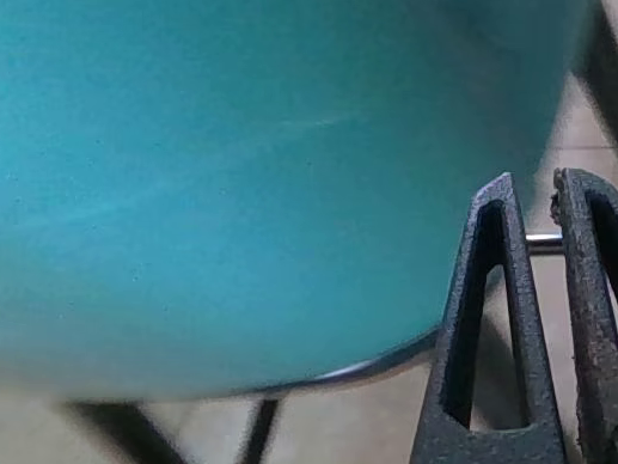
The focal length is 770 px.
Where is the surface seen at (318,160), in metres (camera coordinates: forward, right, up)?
(0.190, 0.003, 0.017)

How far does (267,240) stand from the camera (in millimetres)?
207

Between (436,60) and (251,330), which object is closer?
(436,60)

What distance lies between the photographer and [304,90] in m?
0.173

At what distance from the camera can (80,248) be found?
195mm

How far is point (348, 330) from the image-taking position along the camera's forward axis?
255mm

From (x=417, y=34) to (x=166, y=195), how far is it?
7.0 cm

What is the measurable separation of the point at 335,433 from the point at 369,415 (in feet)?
0.150

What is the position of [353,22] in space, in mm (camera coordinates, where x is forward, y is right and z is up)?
(169, 10, 46)

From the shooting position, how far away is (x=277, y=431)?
96.1cm

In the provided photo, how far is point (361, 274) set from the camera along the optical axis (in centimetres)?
23.2

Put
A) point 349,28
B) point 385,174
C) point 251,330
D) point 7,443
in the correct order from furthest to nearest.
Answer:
1. point 7,443
2. point 251,330
3. point 385,174
4. point 349,28

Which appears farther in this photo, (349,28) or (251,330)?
(251,330)

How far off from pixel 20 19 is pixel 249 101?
45 millimetres

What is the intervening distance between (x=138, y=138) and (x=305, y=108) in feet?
0.116

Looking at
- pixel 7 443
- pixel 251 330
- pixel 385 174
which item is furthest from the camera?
pixel 7 443

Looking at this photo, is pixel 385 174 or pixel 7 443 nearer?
pixel 385 174

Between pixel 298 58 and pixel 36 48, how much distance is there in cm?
4.9

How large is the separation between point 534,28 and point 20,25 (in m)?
0.193

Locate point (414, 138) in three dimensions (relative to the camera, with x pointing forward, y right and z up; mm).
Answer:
(201, 28, 25)

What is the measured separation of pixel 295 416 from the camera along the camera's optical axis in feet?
3.164

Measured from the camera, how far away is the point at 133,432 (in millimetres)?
569

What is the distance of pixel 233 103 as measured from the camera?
6.61 inches
